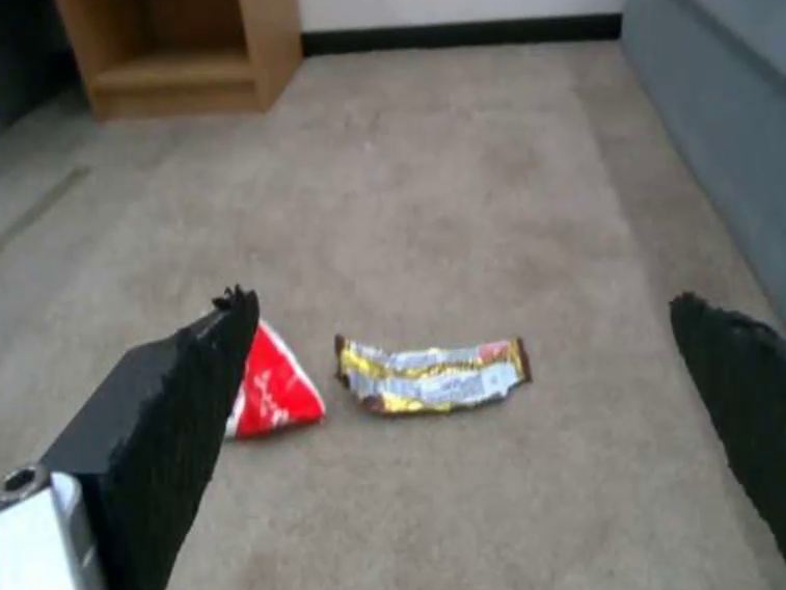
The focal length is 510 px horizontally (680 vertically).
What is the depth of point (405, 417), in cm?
49.8
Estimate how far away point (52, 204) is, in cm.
86.7
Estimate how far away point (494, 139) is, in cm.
91.5
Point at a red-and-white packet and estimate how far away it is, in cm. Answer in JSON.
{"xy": [273, 386], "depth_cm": 49.7}
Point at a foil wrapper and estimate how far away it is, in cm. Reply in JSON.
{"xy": [432, 376], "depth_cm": 51.8}
